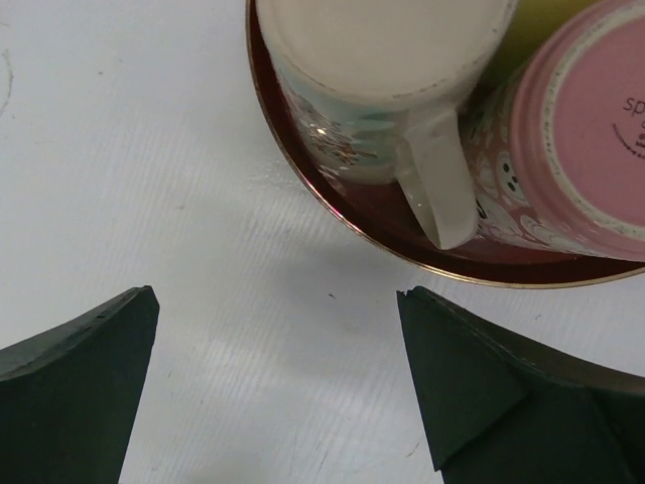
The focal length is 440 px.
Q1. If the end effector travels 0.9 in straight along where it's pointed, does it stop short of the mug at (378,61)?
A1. yep

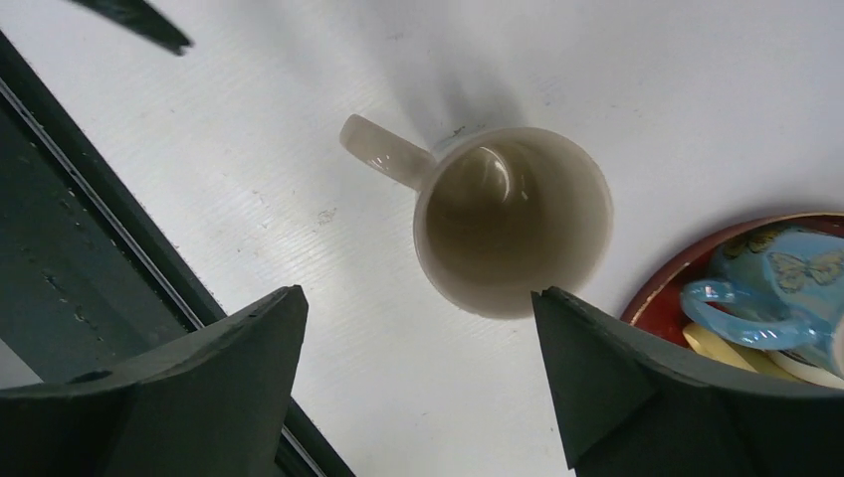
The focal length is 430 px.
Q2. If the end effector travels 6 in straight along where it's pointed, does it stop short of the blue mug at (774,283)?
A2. nope

